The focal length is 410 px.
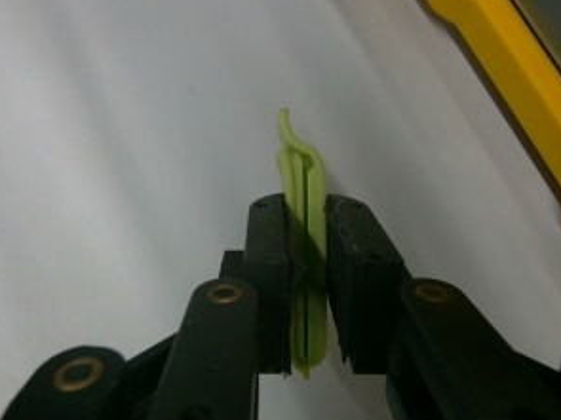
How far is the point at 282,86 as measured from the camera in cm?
15.7

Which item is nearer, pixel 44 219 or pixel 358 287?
pixel 358 287

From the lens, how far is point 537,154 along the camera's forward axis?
15.8 cm

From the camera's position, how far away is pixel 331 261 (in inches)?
3.43

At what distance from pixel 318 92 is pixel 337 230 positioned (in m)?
0.088

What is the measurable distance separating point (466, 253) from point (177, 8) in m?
0.144

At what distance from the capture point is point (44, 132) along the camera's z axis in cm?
14.7

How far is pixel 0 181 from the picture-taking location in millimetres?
142

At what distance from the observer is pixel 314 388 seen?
135 millimetres

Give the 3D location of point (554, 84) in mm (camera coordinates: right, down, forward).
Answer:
(90, -41, 136)

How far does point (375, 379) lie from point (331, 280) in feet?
0.218

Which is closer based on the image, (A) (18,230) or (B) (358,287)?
(B) (358,287)

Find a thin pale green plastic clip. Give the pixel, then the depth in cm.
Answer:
[303, 227], 8.9 cm

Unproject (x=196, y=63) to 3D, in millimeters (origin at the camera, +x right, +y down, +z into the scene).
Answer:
(-32, -56, 157)

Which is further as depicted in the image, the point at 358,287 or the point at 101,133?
the point at 101,133

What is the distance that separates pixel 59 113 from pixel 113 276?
0.210 feet

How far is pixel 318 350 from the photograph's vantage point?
8.7 centimetres

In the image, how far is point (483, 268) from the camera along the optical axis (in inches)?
5.80
